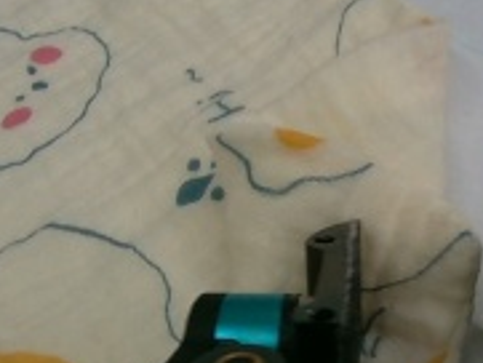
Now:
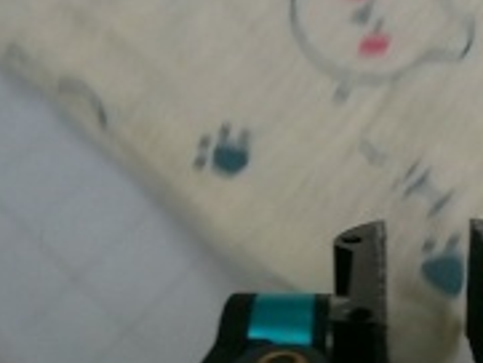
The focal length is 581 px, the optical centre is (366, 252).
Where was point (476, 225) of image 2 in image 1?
on the gripper
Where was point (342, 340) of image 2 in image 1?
on the gripper
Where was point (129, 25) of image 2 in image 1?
out of view
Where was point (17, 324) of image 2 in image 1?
out of view
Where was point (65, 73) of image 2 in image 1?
out of view
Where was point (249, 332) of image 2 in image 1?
on the gripper
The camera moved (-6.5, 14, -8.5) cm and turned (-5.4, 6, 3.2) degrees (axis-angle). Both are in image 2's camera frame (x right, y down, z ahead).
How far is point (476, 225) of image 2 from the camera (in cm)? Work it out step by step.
In image 1: it moves with the camera, so can't triangulate
Depth ≈ 10.2 cm
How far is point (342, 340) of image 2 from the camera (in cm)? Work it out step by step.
In image 1: it moves with the camera, so can't triangulate
Depth ≈ 7.4 cm
